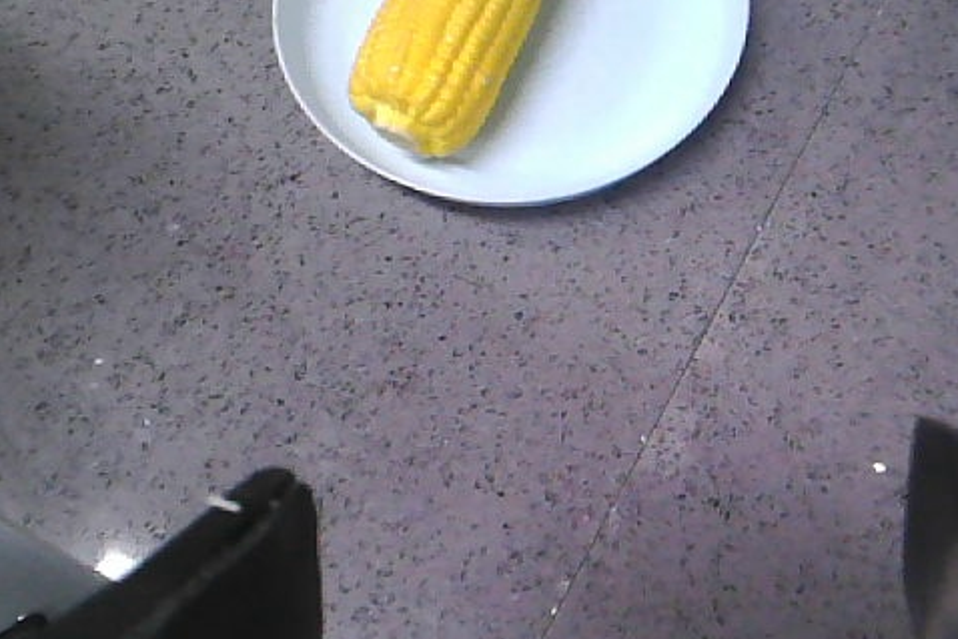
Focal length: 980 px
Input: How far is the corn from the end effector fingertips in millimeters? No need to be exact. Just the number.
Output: 259
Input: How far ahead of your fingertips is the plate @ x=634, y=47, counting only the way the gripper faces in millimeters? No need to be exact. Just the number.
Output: 304
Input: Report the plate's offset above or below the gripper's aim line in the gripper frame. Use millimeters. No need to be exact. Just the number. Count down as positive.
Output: -13
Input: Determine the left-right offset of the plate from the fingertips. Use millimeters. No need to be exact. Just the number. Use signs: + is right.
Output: +9
